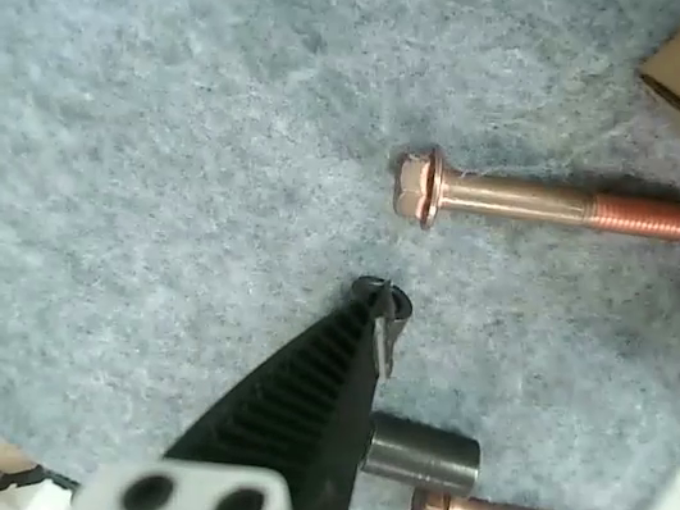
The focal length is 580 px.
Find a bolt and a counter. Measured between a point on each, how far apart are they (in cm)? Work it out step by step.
Bolt: pixel (544, 195), depth ≈ 14.5 cm
Counter: pixel (191, 65), depth ≈ 13.8 cm
Gap in the image plane ≈ 9.1 cm
Depth gap = 14.5 - 13.8 = 0.7 cm
Total distance = √(gap in the image plane² + depth gap²) = √(9.1² + 0.7²) = 9.1 cm
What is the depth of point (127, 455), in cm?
19.2
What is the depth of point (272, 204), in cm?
15.3
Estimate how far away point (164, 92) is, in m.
0.141
